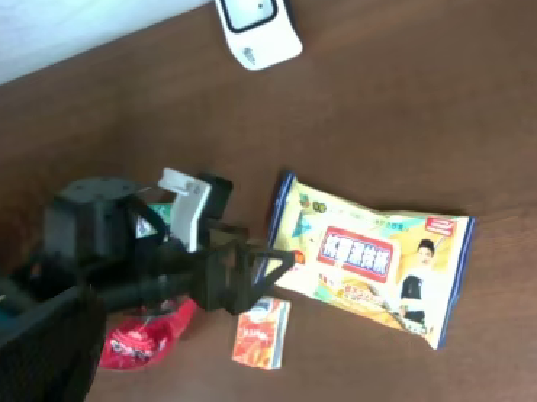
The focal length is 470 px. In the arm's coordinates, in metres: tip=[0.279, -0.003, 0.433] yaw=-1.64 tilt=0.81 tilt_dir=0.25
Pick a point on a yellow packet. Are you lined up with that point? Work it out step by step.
Yellow packet: pixel (382, 259)
Where the gripper would land, going straight down: (463, 301)
Offset right in the picture: about -0.083 m
Offset up in the picture: about 0.045 m
Picture right, in the arm's axes = (cos(yaw), sin(yaw)) = (cos(-1.64), sin(-1.64)) = (-0.069, -0.998)
Picture up, in the arm's axes = (-sin(yaw), cos(yaw)) = (0.998, -0.069)
Move = offset right * picture right + offset up * picture up = -0.083 * (-0.069, -0.998) + 0.045 * (0.998, -0.069) = (0.051, 0.080) m
New position = tip + move = (0.279, -0.003) + (0.051, 0.080) = (0.330, 0.077) m
Distance to move = sqrt(0.051^2 + 0.080^2) = 0.095 m
Lined up (within 0.02 m)? 0.095 >= 0.02, so no
